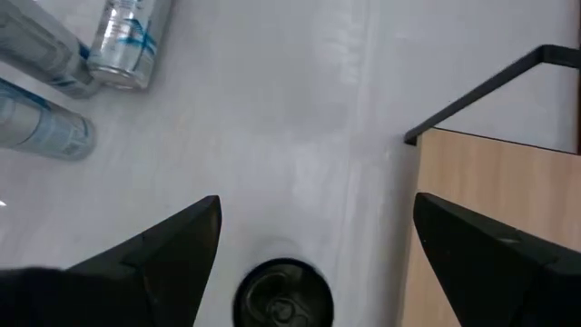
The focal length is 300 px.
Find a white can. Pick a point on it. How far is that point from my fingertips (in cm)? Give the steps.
Where the fingertips would meet: at (318, 213), depth ≈ 10.9 cm
White can: at (43, 130), depth ≈ 25.5 cm
Ahead = object depth − fingertip depth = 25.5 − 10.9 = 14.6 cm
Right of the fingertips ≈ -22.6 cm
Down from the fingertips ≈ -4.7 cm
Distance = √(ahead² + right² + down²) = √(14.6² + (-22.6)² + (-4.7)²) = 27.3 cm
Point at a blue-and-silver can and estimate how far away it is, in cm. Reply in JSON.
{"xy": [130, 31], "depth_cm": 29.2}
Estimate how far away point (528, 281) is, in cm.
6.2
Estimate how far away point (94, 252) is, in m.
0.307
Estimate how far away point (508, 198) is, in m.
0.279
